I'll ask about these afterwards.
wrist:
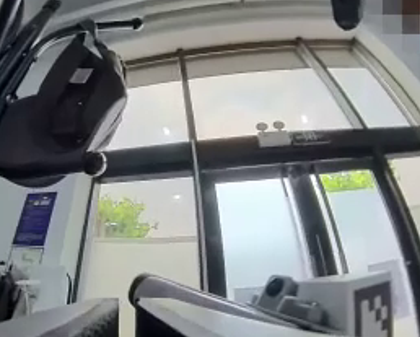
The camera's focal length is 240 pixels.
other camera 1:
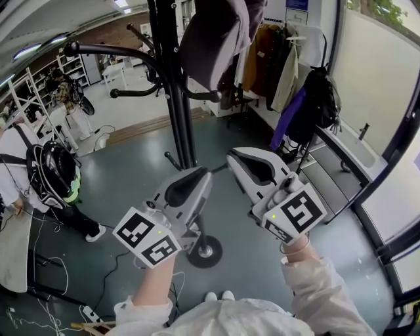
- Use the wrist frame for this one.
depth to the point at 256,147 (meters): 2.1
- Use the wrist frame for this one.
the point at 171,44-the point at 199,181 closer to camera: point at 199,181
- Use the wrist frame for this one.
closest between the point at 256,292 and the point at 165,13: point at 256,292
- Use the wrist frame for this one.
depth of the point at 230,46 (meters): 3.2
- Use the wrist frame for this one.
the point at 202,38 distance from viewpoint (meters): 3.1
